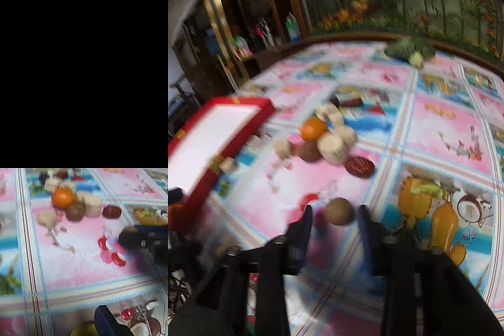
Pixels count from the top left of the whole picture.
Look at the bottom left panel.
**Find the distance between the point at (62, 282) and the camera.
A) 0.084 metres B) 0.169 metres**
B

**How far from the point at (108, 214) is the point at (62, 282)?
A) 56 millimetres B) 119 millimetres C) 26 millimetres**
B

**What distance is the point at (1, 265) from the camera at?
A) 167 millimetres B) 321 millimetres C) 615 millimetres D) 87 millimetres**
A

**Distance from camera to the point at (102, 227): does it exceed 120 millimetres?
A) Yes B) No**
A

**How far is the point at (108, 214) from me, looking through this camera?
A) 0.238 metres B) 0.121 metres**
A

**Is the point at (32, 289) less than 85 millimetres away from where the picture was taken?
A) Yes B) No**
B

